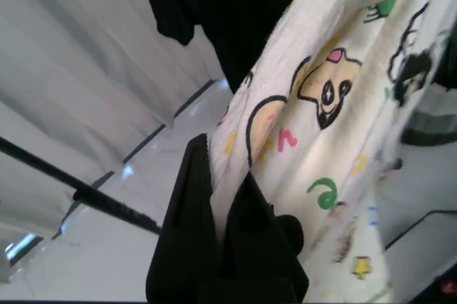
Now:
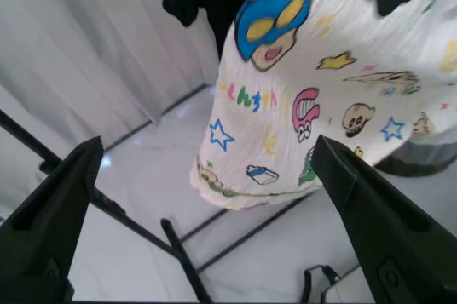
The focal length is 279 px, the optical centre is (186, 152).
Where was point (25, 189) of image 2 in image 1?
[58, 208]
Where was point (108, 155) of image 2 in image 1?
[129, 164]
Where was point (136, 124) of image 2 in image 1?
[151, 130]
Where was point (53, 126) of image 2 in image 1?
[73, 146]
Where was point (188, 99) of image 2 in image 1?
[197, 97]
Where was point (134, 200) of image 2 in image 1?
[161, 204]
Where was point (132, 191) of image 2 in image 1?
[158, 195]
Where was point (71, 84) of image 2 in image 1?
[83, 103]
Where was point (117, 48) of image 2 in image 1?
[121, 62]
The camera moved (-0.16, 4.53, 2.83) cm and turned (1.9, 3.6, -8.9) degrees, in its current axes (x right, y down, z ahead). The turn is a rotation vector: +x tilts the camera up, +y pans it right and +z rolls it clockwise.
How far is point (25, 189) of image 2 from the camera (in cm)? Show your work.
Same point in image 1: (58, 208)
Lens distortion: small
Without the rotation = (58, 208) rotated by (-1.9, -3.6, 8.9) degrees = (27, 197)
Disparity in y = 197 - 189 = 8 px, too small to triangulate
Depth by eye ≈ 153.1 cm
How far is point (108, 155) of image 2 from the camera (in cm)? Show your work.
Same point in image 1: (129, 164)
Lens distortion: small
Without the rotation = (129, 164) rotated by (-1.9, -3.6, 8.9) degrees = (109, 163)
Disparity in y = 163 - 155 = 8 px, too small to triangulate
Depth by eye ≈ 157.9 cm
